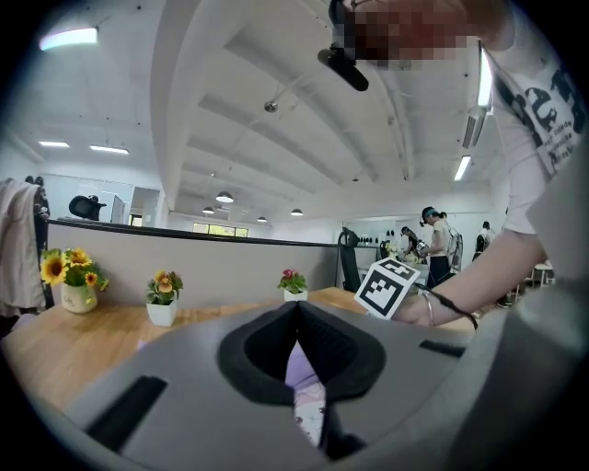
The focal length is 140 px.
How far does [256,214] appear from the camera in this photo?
6485mm

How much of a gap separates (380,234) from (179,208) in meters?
8.679

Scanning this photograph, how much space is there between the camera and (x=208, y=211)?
5.436 meters

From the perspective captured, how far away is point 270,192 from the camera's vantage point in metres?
6.096

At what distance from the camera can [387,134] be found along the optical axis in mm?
2525

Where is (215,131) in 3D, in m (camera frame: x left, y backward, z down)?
(2.007, -2.740, -2.604)

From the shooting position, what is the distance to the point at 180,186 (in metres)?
4.588

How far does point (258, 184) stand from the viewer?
556.7 centimetres

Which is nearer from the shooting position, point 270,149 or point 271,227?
point 270,149

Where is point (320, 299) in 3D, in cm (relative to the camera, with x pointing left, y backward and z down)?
(-11.4, -58.1, 29.5)

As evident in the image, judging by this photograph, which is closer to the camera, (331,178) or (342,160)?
(342,160)

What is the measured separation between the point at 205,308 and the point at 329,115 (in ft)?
11.808

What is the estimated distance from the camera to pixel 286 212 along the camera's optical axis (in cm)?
677.1

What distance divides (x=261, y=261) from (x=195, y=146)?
4.386 metres

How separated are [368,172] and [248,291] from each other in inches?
200.71

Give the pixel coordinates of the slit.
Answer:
[297,309]

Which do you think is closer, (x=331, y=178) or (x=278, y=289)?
(x=278, y=289)

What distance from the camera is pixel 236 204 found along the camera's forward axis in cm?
602.3
